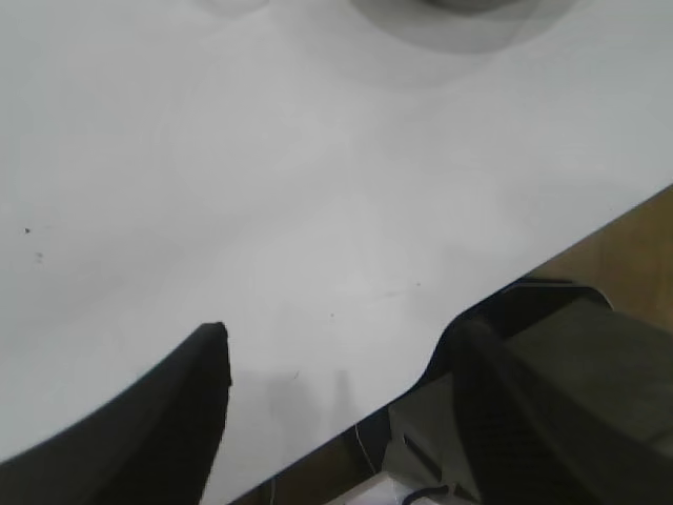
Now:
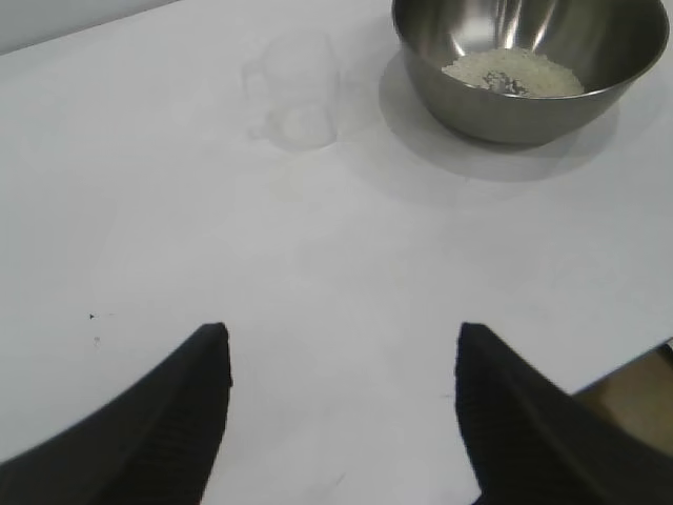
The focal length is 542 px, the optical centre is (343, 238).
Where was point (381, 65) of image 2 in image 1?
out of view
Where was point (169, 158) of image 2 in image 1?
[75, 27]
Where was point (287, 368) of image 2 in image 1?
[240, 276]
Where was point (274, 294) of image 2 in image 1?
[220, 196]
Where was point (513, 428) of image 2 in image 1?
on the gripper
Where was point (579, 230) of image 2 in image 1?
[533, 111]
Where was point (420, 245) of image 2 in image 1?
[369, 135]
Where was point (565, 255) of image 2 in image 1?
[516, 140]
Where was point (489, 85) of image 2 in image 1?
out of view
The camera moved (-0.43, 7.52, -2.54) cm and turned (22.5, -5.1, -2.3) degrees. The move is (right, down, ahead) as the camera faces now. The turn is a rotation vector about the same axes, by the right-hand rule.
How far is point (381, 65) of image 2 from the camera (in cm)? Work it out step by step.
Same point in image 1: out of view, so can't triangulate
Estimated depth ≈ 52.6 cm
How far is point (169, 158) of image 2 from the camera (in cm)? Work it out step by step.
Same point in image 1: (75, 27)
Lens distortion: small
Corrected for the turn = (75, 27) rotated by (-22.5, 5.1, 2.3) degrees = (153, 245)
Parallax in y = 245 − 158 = 87 px
Pixels from centre = 245 − 238 = 7 px
Depth = (focal length × move down − pixels from centre × move ahead) / parallax = (542 × 7.52 − 7 × (-2.54)) / 87 = (4075.84 − (-17.78)) / 87 = 4093.62 / 87 = 47.1 cm
